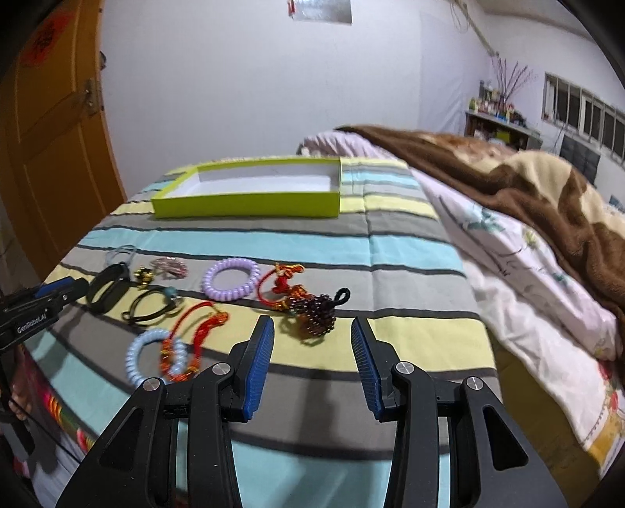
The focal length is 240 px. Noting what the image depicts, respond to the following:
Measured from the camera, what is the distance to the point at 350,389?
132mm

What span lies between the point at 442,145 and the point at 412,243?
0.656m

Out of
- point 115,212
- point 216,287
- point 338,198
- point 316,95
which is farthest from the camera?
point 316,95

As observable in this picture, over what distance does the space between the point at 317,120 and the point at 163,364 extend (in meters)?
1.523

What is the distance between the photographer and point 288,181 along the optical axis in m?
0.381

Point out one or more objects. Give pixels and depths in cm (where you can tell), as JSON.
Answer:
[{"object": "lilac coil tie", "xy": [231, 278]}, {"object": "dark bead bracelet", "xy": [318, 317]}, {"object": "brown blanket", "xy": [508, 176], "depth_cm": 45.6}]

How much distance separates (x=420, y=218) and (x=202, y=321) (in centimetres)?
26.3

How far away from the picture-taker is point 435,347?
14.7cm

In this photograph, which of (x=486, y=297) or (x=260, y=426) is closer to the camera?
(x=260, y=426)

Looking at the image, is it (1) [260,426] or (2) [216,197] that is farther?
(2) [216,197]

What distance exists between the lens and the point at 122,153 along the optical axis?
955mm

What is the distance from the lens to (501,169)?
0.468 meters

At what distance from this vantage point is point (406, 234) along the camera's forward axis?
0.249m

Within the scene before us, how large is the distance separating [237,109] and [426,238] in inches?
51.61

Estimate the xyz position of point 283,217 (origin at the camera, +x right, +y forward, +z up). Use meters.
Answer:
(-0.033, 0.290, 0.055)

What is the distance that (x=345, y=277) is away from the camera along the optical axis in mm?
208

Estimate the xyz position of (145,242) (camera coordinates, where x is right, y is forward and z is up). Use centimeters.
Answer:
(-22.3, 26.7, 2.7)

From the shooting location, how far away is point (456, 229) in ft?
1.287
